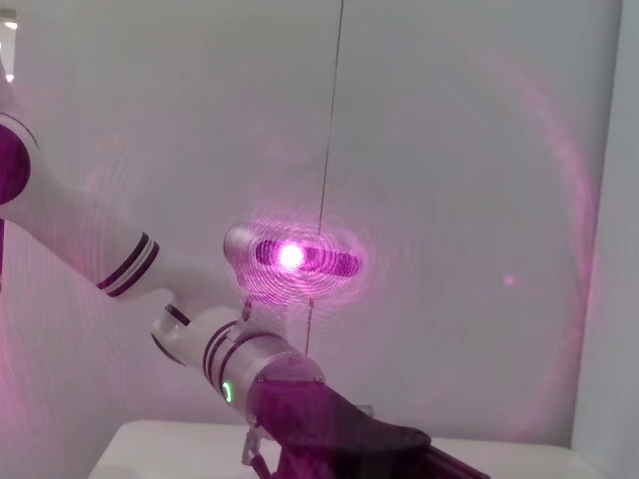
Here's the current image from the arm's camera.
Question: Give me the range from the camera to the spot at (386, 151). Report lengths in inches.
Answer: 30.7

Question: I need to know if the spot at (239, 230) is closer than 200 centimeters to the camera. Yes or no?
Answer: Yes.

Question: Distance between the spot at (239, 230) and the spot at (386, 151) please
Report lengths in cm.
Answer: 21.5

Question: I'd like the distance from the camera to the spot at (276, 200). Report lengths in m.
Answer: 0.772

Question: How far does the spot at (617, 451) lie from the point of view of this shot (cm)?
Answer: 71.3

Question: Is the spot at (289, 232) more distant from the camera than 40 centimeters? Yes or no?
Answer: Yes.

